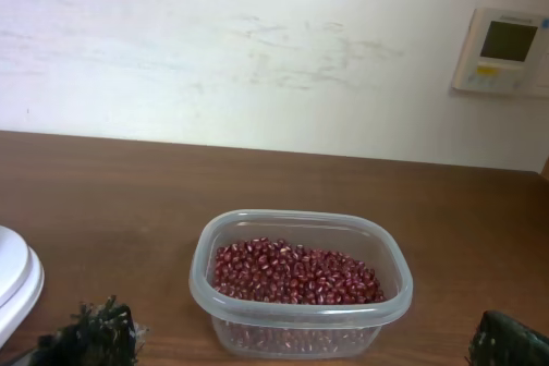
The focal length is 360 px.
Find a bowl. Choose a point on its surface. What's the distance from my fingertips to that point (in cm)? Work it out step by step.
Where the fingertips would meet: at (307, 325), depth ≈ 9.5 cm
Bowl: at (285, 331), depth ≈ 24.3 cm
Forward = object depth - fingertip depth = 24.3 - 9.5 = 14.8 cm
Right of the fingertips ≈ -1.5 cm
Down from the fingertips ≈ 5.9 cm
Straight-line distance = sqrt(forward^2 + right^2 + down^2) = sqrt(14.8^2 + (-1.5)^2 + 5.9^2) = 16.0 cm
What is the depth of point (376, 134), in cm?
62.2
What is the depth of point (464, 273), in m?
0.391
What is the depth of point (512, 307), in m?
0.354
